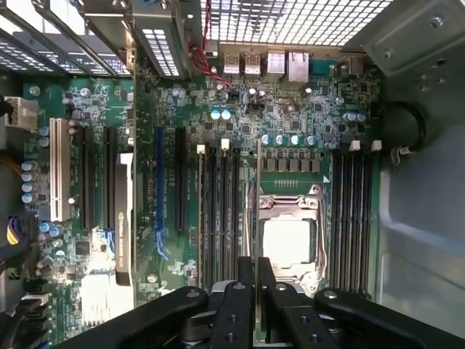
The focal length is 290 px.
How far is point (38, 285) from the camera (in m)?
0.245
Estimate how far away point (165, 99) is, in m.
0.254
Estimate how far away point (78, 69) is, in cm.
22.9
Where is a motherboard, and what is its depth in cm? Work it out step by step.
Location: (229, 170)
Opposite edges: (33, 212), (376, 155)
Size in pixels = sqrt((376 - 33)**2 + (212 - 155)**2) = 348 px
Physical size ~ 31.2 cm
Distance = focal length * physical size / size in pixels = 290 * 31.2 / 348 = 26.0 cm
